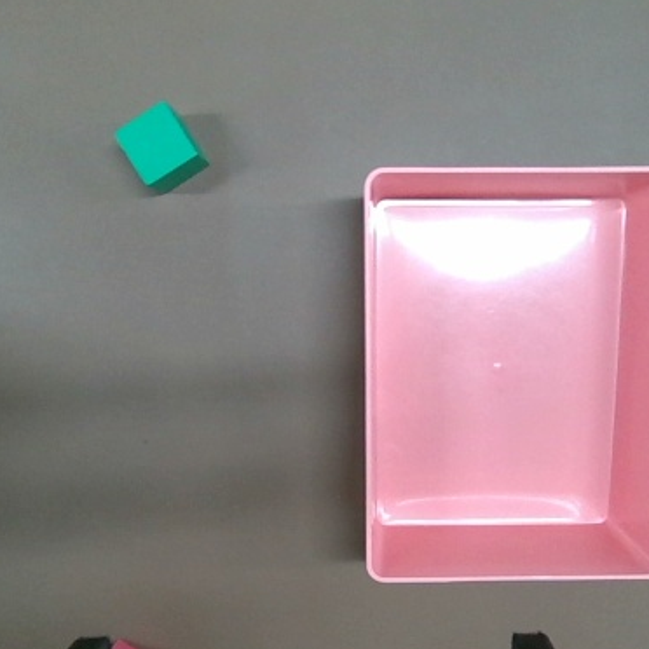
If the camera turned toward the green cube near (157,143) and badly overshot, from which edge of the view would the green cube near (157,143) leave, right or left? right
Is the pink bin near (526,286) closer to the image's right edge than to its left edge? yes
